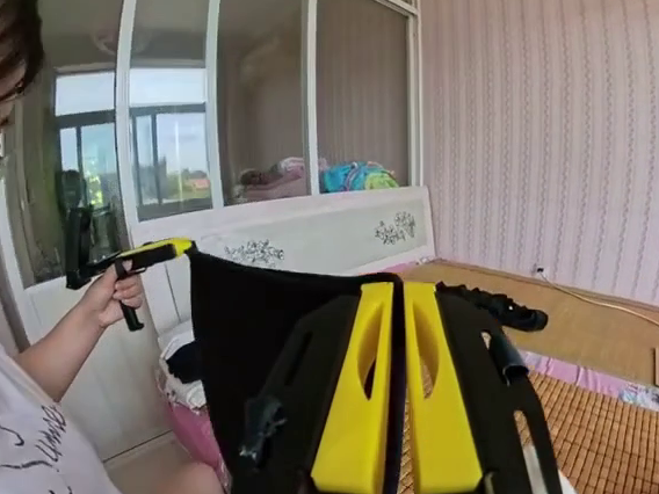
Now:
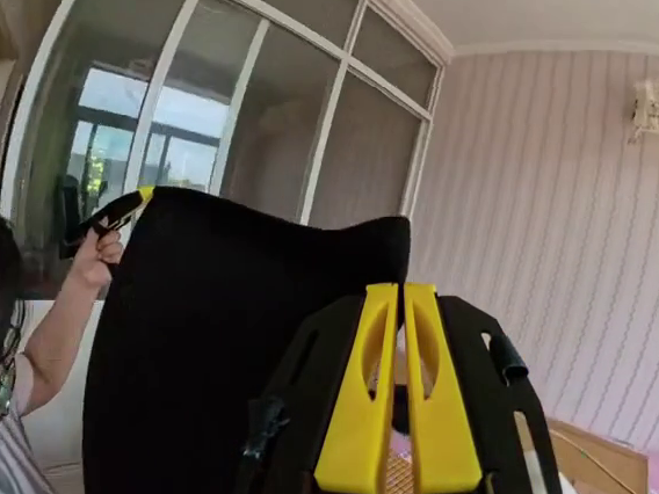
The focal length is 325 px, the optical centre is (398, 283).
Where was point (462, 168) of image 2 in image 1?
[462, 54]
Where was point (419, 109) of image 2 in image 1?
[403, 4]
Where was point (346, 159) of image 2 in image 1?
[338, 67]
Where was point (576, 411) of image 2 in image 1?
[635, 283]
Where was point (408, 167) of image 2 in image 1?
[406, 67]
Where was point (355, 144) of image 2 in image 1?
[344, 50]
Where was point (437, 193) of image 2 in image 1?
[443, 85]
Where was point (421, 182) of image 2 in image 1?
[423, 79]
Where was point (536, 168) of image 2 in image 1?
[540, 36]
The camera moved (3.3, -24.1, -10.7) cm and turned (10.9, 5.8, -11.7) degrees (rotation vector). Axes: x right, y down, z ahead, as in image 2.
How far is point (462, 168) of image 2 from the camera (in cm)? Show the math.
Match in image 1: (462, 54)
Lens distortion: too large to triangulate
Estimated depth ≈ 238.9 cm
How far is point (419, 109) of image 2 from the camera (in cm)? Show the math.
Match in image 1: (403, 4)
Lens distortion: too large to triangulate
Estimated depth ≈ 232.7 cm
